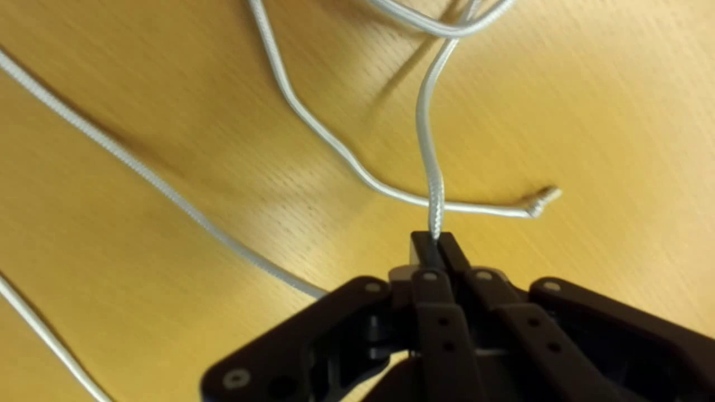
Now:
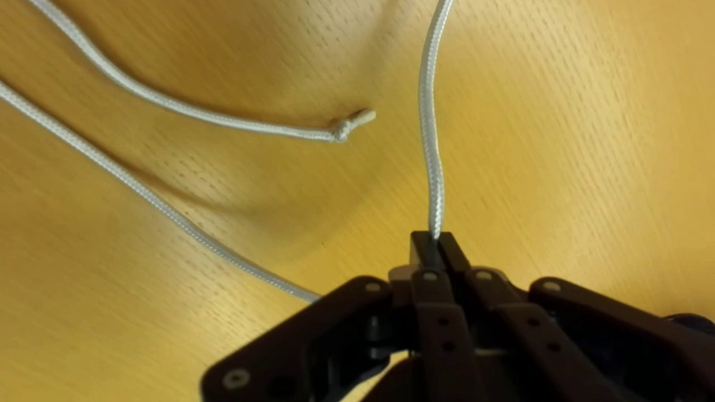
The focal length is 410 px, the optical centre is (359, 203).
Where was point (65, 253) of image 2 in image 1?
hidden
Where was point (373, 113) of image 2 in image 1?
[557, 190]
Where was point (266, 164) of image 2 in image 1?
[464, 235]
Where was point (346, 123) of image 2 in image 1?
[538, 202]
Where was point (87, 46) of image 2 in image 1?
[350, 160]
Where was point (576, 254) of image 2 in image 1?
out of view
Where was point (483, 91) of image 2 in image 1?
[655, 165]
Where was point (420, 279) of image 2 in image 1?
on the gripper
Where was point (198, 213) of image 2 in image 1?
hidden
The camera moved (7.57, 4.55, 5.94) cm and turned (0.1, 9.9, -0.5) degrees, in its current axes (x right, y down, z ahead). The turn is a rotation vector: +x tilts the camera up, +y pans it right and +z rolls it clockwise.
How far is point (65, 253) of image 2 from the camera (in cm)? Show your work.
In image 1: hidden, so can't triangulate
Depth by eye ≈ 22.2 cm
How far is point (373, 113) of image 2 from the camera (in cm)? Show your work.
In image 1: (557, 190)
Lens distortion: small
Corrected for the turn = (557, 190) rotated by (-0.1, -9.9, 0.5) degrees = (476, 193)
Disparity in x = 476 - 373 = 103 px
Pixels from centre = 476 - 359 = 117 px
Depth = (focal length · move right - pixels from centre · move ahead) / disparity = (410 · 7.57 - 117 · 5.94) / 103 = (3103.7 - 694.98) / 103 = 2408.72 / 103 = 23.4 cm
